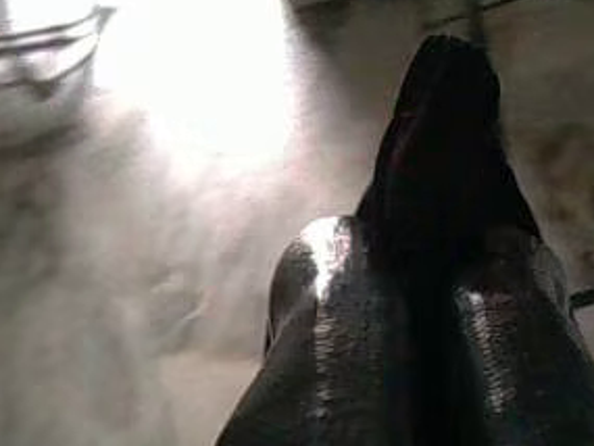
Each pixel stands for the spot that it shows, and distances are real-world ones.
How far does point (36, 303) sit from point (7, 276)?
78 millimetres

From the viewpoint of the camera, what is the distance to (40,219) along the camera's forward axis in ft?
3.87

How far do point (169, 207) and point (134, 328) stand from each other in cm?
19.8

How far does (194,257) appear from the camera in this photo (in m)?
1.06

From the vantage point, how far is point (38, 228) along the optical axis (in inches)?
45.90

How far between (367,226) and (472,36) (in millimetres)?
692

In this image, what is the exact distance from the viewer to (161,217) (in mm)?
1126

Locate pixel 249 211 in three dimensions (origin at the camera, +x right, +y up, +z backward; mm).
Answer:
(-61, 14, -1094)

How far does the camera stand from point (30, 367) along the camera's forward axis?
0.99 meters

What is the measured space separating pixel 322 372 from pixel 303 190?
1035 millimetres

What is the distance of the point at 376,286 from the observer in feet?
0.25

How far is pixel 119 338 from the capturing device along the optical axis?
99.5 cm

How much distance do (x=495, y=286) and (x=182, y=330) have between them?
92.6cm

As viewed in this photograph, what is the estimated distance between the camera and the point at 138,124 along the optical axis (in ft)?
4.23

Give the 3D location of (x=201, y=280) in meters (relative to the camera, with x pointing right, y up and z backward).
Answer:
(-0.114, -0.069, -1.030)

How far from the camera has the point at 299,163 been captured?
1140 millimetres

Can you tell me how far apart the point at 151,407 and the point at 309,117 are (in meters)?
0.48

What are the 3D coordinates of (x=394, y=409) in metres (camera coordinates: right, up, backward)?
(0.007, -0.014, -0.064)
